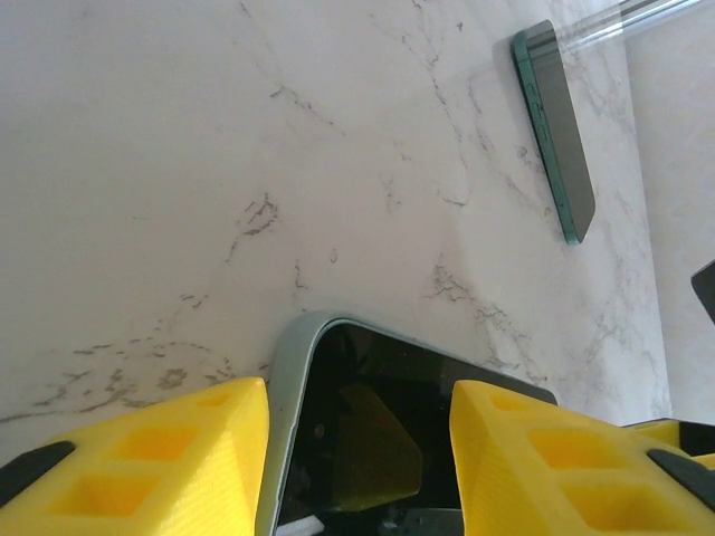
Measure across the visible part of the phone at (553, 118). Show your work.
Actual span ≈ 14.4 cm
Endpoints: (529, 28), (585, 234)
Span in the image = √((585 - 529)² + (234 - 28)²) = 213 px
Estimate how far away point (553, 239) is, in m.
0.28
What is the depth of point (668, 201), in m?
0.61
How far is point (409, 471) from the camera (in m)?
0.13
